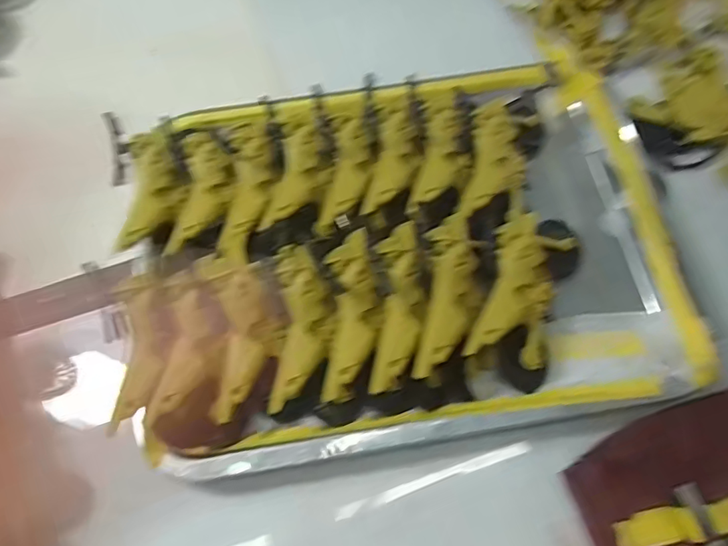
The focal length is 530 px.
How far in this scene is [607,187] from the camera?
1.249ft

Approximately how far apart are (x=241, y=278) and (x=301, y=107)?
5.30 inches

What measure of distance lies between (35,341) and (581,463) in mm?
365

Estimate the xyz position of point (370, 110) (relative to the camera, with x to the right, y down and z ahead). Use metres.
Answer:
(0.005, -0.112, 0.369)

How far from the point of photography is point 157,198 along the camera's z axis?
0.360 meters

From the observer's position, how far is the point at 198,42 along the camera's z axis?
51.4 cm

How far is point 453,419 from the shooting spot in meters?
0.310

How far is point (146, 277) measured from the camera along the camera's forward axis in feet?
1.030

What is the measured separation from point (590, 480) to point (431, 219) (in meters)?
0.189

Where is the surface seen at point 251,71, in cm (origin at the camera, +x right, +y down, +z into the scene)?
(-10.8, -19.4, 52.0)

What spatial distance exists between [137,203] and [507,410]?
26.8cm

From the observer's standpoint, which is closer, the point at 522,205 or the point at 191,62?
the point at 522,205

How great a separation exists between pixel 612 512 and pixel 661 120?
28.0cm

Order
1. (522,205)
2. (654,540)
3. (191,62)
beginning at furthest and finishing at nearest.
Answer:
(191,62)
(522,205)
(654,540)

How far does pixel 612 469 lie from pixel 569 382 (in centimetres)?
5.4

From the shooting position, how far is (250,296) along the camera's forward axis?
0.314 metres

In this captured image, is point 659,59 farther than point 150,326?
Yes

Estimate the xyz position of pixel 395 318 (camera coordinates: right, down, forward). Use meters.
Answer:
(0.019, 0.027, 0.309)

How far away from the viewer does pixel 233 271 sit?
313mm

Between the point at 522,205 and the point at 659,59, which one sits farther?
the point at 659,59

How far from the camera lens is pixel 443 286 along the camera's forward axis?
31.2 centimetres

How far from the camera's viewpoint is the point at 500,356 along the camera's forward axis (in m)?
0.324

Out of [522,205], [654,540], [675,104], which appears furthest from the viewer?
[675,104]
